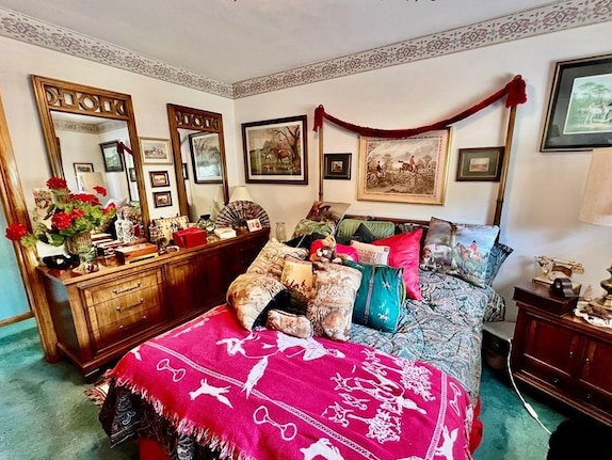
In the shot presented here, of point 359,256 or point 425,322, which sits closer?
point 425,322

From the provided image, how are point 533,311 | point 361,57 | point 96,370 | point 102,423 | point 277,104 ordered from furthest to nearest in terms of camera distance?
point 277,104, point 361,57, point 96,370, point 533,311, point 102,423

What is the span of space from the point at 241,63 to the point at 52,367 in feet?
9.89

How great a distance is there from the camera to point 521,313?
70.6 inches

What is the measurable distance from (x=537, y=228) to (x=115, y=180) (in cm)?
337

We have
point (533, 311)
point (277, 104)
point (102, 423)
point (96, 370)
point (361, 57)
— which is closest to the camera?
point (102, 423)

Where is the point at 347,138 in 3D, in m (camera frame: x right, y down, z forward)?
(0.41, -0.90, 2.86)

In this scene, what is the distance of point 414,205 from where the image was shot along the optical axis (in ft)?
8.50

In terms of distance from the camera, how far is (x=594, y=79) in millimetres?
1783

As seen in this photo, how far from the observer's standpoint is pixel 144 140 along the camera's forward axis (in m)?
2.72

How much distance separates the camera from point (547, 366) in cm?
171

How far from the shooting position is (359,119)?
2.75 m

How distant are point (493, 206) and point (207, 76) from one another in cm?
306

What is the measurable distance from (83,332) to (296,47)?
272 cm

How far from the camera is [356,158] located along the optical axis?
2.84m

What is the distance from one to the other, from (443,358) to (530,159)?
5.37 ft

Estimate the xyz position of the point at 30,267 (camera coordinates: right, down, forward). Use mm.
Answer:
(-1983, 272, 2106)

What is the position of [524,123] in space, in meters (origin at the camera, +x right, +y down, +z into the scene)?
(1.56, -0.76, 2.04)

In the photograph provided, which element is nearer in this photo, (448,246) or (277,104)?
(448,246)

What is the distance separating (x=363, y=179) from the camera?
2822mm

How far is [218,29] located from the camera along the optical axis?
2160 mm

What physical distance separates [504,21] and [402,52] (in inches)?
28.1

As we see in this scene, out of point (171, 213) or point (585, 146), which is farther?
point (171, 213)
